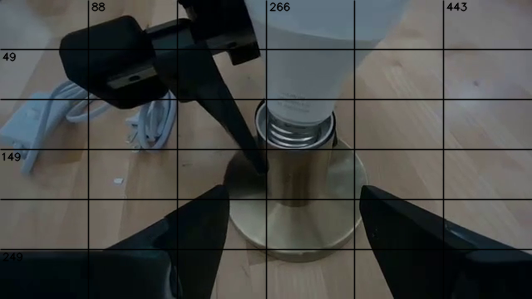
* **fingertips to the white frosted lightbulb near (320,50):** right by 1 cm, up by 6 cm, back by 0 cm
